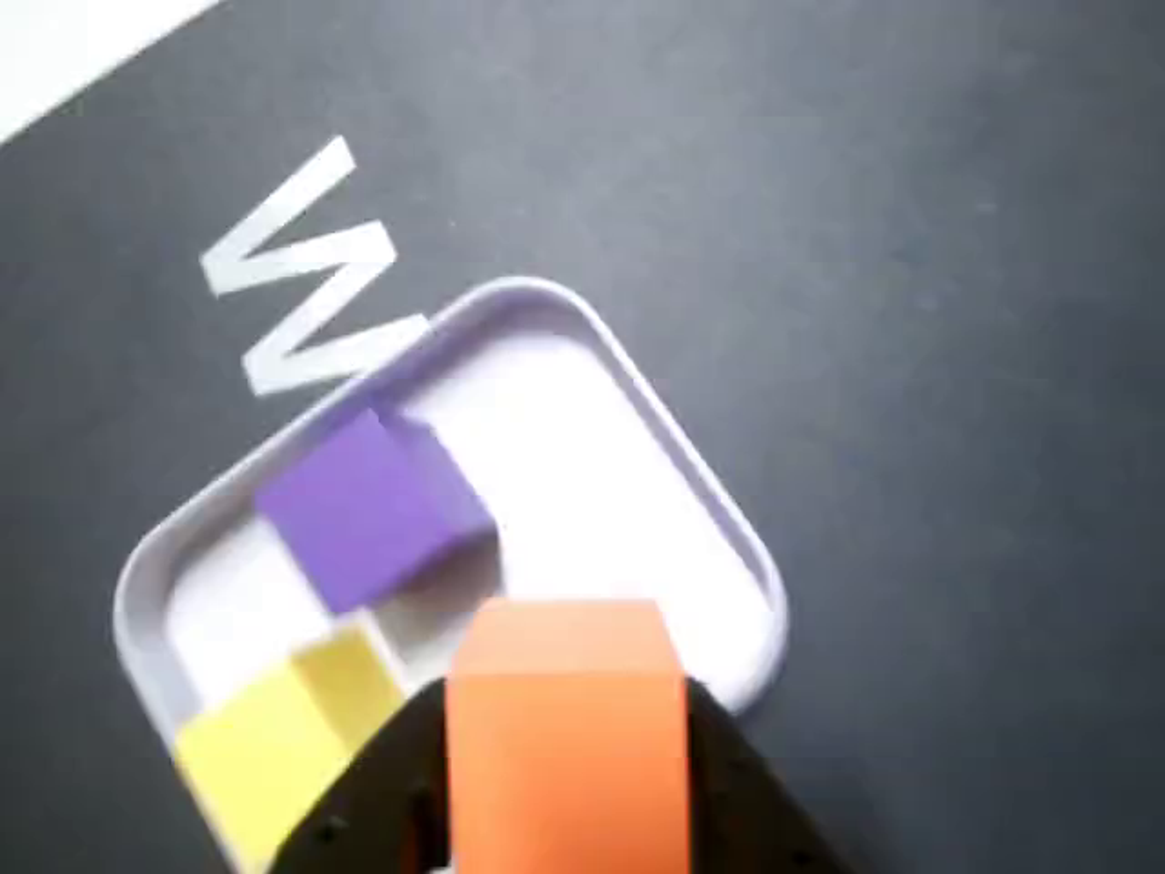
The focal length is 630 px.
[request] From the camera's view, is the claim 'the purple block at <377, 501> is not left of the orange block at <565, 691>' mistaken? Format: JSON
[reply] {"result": "yes"}
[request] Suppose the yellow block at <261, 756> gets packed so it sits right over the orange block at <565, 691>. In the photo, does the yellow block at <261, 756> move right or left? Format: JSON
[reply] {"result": "right"}
